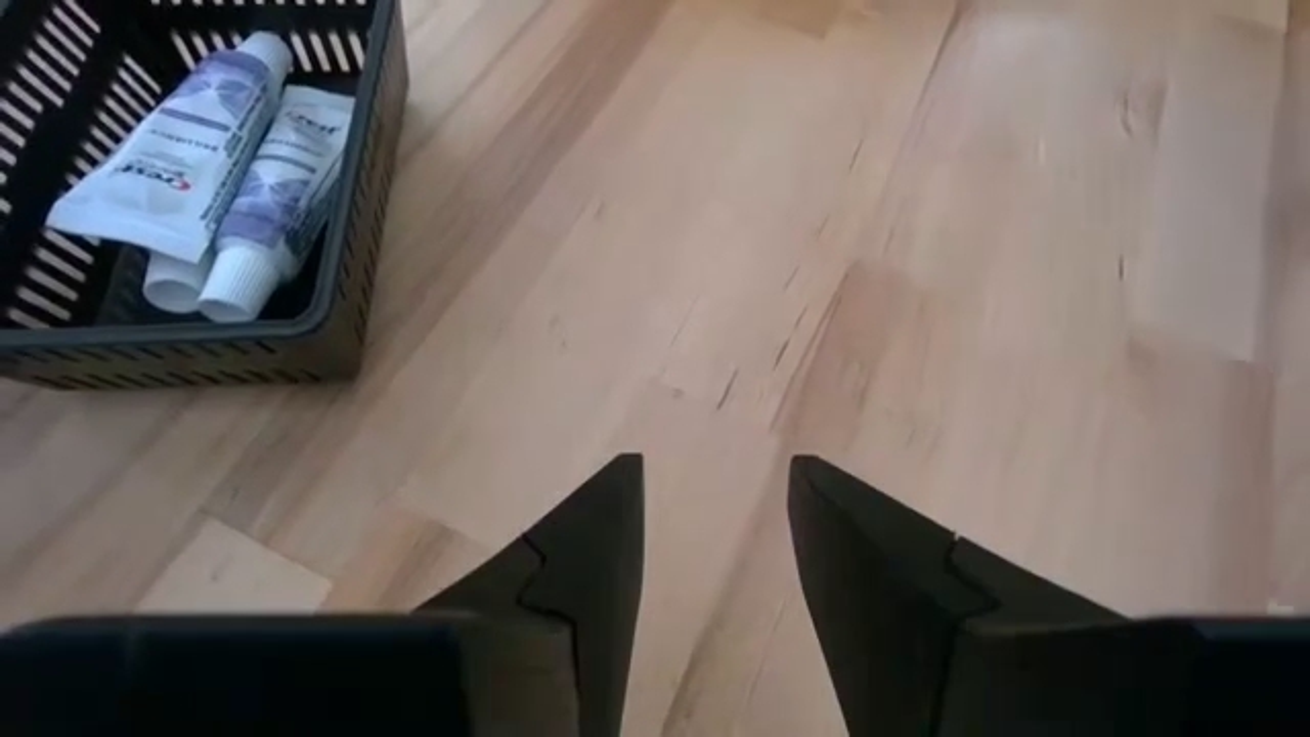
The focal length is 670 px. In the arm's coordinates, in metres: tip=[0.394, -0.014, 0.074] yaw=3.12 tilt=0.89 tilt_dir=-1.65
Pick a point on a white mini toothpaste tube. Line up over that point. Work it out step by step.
White mini toothpaste tube: pixel (152, 201)
Going straight down, the gripper lands at: (679, 597)
Error right in the image ≈ -0.152 m
Error up in the image ≈ 0.100 m
Image right, in the arm's axes = (cos(yaw), sin(yaw)) = (cos(3.12), sin(3.12)) = (-1.000, 0.022)
Image up, in the arm's axes = (-sin(yaw), cos(yaw)) = (-0.022, -1.000)
Move = error right × image right + error up × image up = -0.152 × (-1.000, 0.022) + 0.100 × (-0.022, -1.000) = (0.150, -0.103) m
New position = tip + move = (0.394, -0.014) + (0.150, -0.103) = (0.544, -0.117) m
Length of the move = √(0.150² + (-0.103)²) = 0.182 m
Lined up before moving (within 0.02 m)? 0.182 ≥ 0.02, so no
